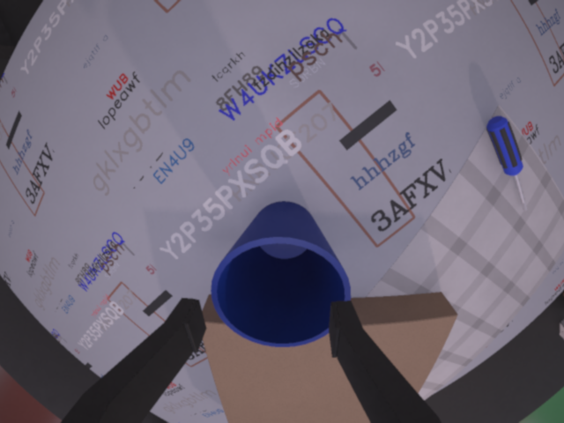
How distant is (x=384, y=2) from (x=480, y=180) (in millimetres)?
156

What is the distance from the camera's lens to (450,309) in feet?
0.629

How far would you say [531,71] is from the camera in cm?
14.4

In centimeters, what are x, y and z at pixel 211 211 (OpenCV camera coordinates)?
(-5.2, 0.0, 19.8)

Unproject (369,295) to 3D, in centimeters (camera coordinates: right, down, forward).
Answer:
(7.5, 7.2, 21.9)

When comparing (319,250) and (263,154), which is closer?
(319,250)

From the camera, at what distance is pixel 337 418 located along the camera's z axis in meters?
0.238

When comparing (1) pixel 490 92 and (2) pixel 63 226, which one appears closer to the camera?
(1) pixel 490 92

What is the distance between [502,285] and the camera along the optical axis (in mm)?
217

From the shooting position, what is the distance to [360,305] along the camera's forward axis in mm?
209

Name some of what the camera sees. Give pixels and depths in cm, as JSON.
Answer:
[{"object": "box", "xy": [312, 368], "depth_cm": 20.5}, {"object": "cup", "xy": [279, 279], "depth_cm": 18.3}, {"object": "screwdriver", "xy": [507, 151], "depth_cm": 15.4}]

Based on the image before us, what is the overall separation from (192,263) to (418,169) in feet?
0.624

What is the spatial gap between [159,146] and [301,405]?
0.885 feet

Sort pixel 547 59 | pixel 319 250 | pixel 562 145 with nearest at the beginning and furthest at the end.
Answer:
pixel 319 250, pixel 547 59, pixel 562 145

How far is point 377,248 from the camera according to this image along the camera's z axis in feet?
0.670

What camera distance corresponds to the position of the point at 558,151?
16.5 centimetres

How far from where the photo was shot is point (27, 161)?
187 mm

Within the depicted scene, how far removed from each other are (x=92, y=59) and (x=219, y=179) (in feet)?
0.489
